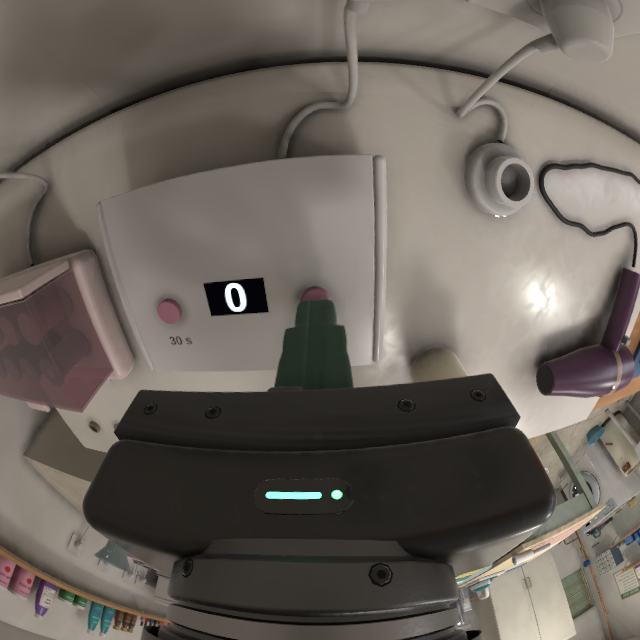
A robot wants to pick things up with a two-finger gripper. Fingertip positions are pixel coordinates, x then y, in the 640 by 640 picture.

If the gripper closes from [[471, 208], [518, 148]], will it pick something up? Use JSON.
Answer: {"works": true}

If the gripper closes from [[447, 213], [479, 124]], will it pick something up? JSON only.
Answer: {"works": false, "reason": "slips"}

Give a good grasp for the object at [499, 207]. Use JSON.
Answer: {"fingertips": [[489, 227], [494, 132]]}

